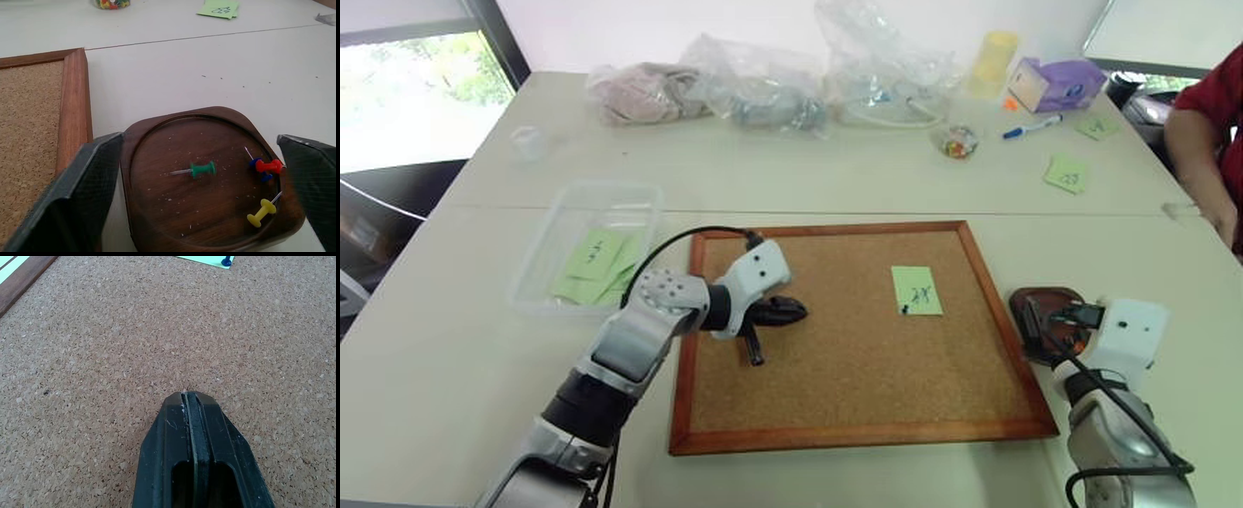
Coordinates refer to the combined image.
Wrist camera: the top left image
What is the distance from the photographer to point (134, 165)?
0.128 meters

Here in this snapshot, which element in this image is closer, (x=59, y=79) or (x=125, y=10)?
(x=59, y=79)

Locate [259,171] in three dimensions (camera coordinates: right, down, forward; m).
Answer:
(0.058, 0.028, 0.126)

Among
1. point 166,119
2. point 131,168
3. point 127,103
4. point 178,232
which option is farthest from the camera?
point 127,103

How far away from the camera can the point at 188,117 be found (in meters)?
0.159

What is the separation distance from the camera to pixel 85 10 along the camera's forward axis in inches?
13.25

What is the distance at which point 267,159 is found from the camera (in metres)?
0.136

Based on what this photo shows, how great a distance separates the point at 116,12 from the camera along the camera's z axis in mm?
332

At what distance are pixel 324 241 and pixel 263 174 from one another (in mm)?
58

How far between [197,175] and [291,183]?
56 mm

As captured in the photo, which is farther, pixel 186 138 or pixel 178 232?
pixel 186 138

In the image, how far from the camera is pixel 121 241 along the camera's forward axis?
0.351 feet

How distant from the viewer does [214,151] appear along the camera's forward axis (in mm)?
139

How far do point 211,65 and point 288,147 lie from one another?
6.22 inches

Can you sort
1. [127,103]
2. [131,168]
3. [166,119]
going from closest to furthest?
[131,168], [166,119], [127,103]

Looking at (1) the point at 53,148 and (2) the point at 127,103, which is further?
(2) the point at 127,103

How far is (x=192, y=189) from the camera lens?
0.395 ft

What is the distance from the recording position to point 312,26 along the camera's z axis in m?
0.317

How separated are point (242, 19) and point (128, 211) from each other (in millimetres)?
330

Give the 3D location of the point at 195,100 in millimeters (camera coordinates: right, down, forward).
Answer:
(27, -23, 188)

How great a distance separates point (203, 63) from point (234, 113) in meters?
0.091

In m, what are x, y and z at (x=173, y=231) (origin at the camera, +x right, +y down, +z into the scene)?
(0.004, 0.054, 0.105)

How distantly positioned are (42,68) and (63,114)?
7.7 cm
